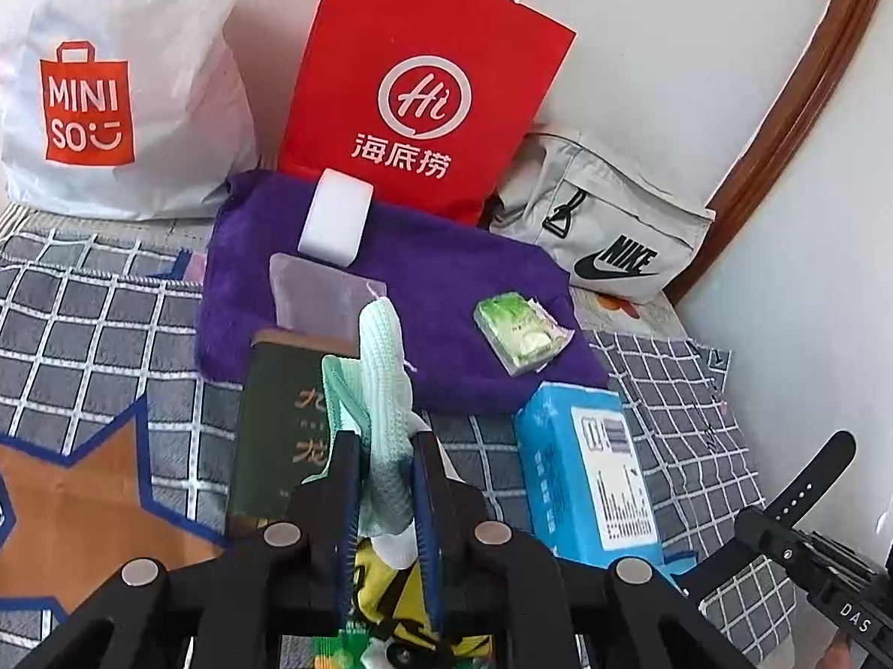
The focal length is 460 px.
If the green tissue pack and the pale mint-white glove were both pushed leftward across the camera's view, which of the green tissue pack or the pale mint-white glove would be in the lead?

the pale mint-white glove

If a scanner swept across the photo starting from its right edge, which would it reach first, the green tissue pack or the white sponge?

the green tissue pack

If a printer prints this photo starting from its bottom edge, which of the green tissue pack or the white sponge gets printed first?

the green tissue pack

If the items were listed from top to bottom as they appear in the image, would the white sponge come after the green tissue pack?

no

